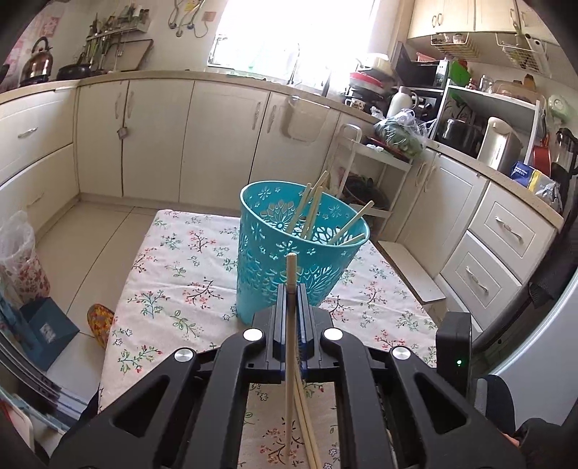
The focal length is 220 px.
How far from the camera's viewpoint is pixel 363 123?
3.411 ft

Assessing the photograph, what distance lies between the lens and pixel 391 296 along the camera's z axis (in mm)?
379

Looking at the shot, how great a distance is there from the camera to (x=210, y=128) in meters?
0.939

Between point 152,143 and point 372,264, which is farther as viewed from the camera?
point 152,143

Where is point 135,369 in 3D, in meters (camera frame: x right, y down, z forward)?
(-0.158, 0.140, 0.159)

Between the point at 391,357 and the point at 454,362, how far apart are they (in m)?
0.106

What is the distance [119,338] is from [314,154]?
1120 millimetres

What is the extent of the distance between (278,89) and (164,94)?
0.555 m

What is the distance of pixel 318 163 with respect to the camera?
3.723 feet

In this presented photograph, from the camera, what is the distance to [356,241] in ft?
0.660

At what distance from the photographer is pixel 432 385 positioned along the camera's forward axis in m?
0.046

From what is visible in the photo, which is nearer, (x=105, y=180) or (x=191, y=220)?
(x=191, y=220)

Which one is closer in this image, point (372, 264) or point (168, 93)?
point (372, 264)

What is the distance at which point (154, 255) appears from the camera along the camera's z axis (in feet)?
0.995

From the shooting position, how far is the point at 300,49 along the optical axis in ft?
3.975

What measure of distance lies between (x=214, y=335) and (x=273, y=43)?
1747 mm

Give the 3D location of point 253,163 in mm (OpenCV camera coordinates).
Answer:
(-173, -362, 1082)

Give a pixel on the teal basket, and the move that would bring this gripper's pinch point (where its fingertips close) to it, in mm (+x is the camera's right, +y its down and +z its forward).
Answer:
(275, 260), offset (-10, -13, 55)
